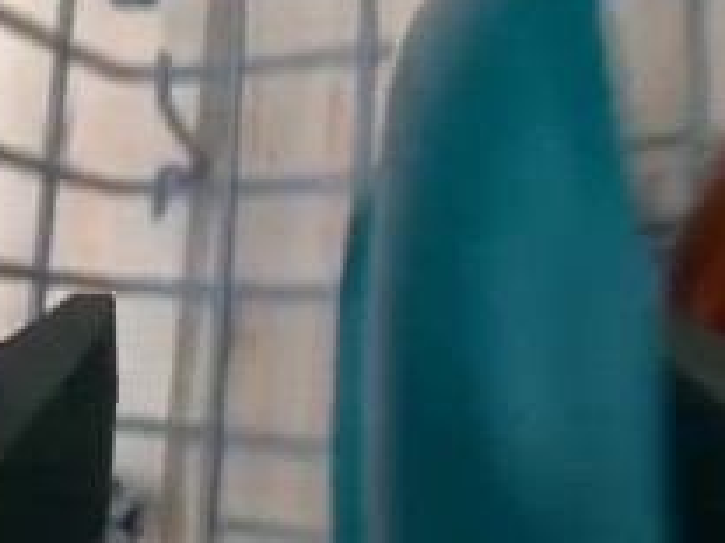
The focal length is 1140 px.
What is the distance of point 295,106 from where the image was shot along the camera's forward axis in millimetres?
343

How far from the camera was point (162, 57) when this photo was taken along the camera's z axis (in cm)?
35.9

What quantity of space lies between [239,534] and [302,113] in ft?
0.404

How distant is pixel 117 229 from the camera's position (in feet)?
1.169

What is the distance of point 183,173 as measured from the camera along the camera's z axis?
1.153 feet

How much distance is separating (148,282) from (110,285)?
1.6 cm

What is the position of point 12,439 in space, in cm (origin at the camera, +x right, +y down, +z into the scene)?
(-2.3, 1.1, 7.3)

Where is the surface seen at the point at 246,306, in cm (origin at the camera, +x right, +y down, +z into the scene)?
(-3.5, 1.0, 33.8)

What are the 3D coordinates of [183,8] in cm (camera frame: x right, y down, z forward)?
(-5.9, -8.6, 36.2)

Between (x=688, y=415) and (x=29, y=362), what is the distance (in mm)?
49

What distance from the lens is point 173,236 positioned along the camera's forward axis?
0.349 meters

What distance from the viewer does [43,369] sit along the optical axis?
0.278 feet

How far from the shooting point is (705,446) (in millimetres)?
86

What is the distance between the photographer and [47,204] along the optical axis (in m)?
0.358

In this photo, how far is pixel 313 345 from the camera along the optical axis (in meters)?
0.329
